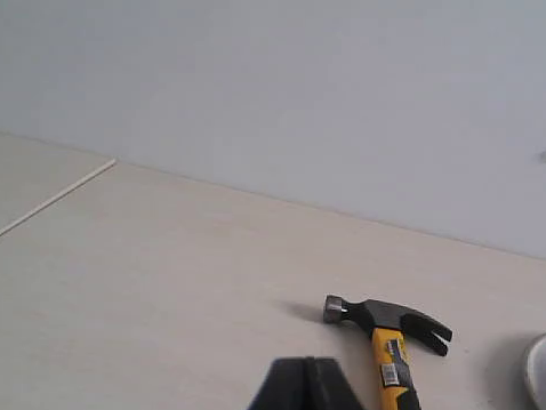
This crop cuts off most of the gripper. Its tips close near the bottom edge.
**Question:** Should the end effector go left or right so it's aligned with the hammer?
**Answer:** right

**Question:** Would the hammer remain out ahead of the end effector after it moves 8.8 in forward? (yes/no)
**Answer:** yes

